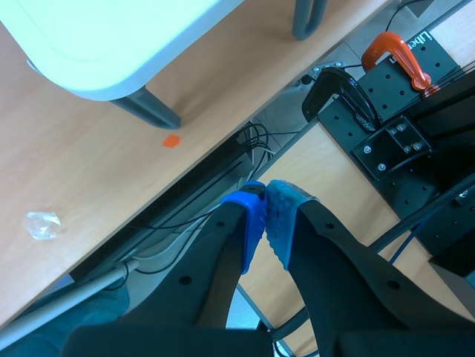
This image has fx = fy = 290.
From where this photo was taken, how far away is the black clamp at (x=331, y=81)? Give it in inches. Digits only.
16
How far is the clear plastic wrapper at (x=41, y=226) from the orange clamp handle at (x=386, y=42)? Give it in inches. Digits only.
23
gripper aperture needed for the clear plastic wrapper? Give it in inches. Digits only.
2
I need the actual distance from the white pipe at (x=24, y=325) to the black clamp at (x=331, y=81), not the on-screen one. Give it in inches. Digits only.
31
